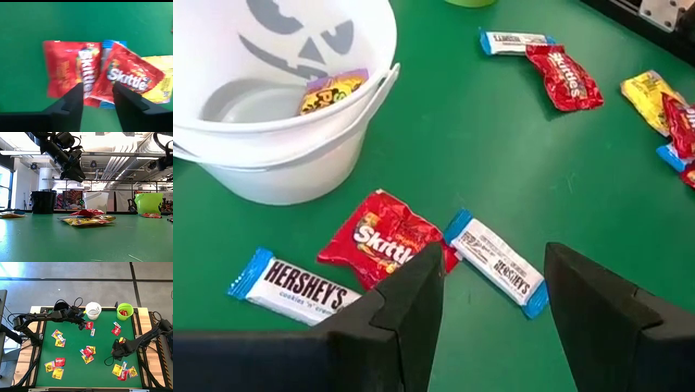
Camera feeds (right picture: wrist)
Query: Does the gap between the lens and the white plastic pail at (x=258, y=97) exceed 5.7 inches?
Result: yes
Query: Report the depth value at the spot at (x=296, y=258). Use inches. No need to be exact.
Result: 10 inches
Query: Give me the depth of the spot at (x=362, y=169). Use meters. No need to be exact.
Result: 0.29 meters
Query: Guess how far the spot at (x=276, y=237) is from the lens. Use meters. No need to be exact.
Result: 0.26 meters
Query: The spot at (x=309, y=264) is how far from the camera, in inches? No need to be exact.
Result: 10 inches
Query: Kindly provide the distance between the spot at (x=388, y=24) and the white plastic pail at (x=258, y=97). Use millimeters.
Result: 150 millimeters
